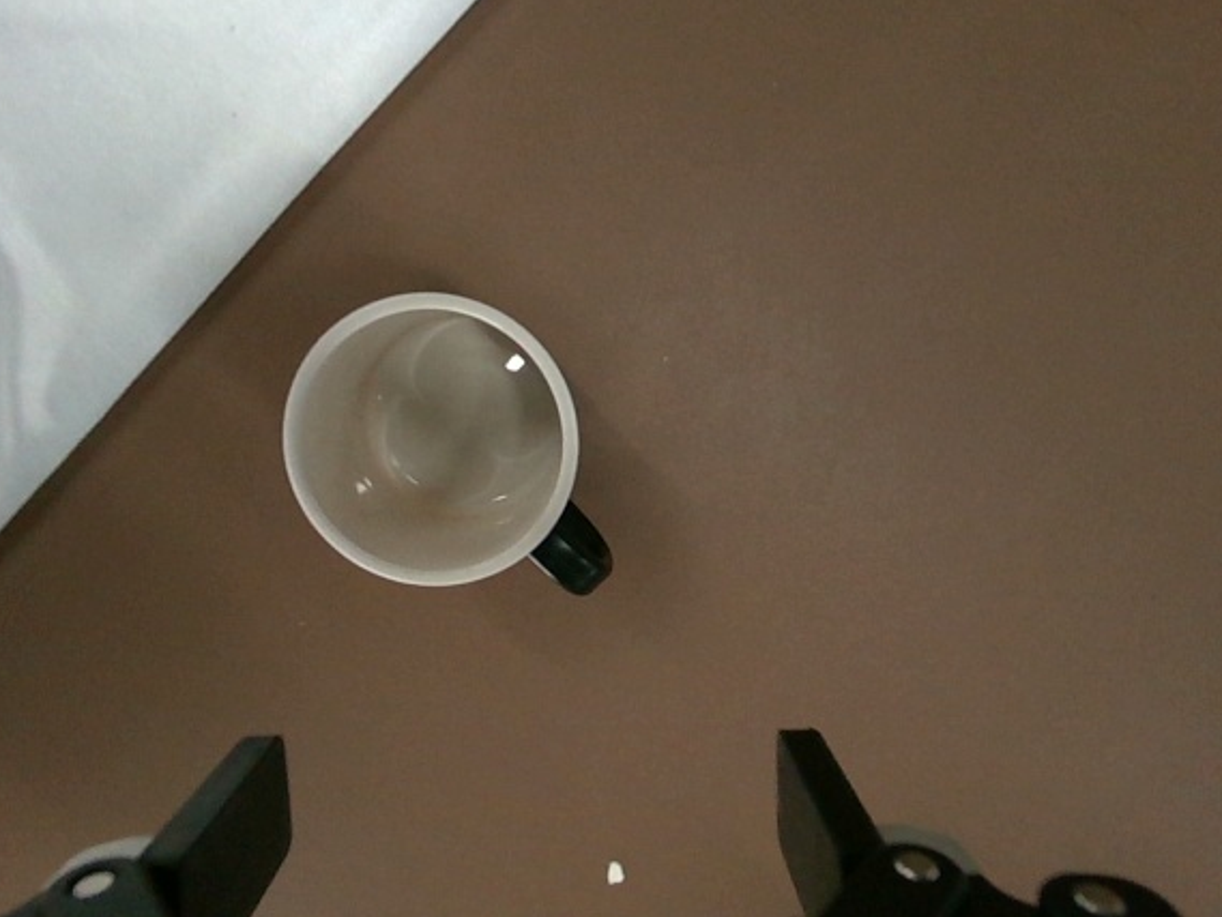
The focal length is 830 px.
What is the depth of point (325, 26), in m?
0.330
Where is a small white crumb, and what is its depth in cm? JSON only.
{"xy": [617, 868], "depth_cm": 37.5}
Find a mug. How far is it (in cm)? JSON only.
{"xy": [430, 441], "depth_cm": 35.2}
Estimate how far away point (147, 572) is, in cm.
35.9
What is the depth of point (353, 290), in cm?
34.5
